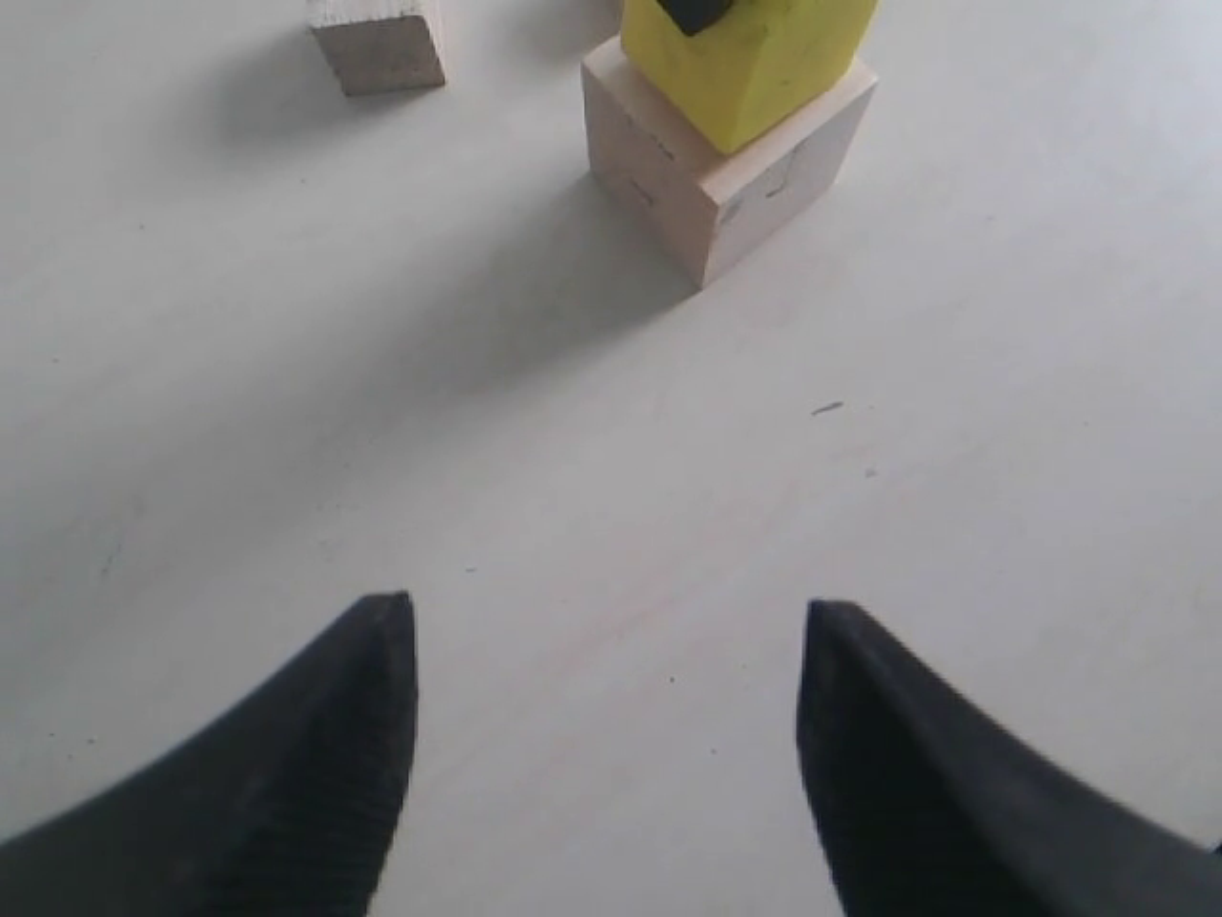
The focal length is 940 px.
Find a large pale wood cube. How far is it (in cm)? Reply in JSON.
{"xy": [715, 205], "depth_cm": 34.3}
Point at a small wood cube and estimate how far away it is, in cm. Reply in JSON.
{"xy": [379, 46], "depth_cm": 41.6}
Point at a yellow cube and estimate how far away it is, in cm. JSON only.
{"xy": [770, 56], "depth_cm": 28.7}
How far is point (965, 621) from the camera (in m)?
0.377
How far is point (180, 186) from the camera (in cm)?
43.8
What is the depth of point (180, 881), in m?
0.060
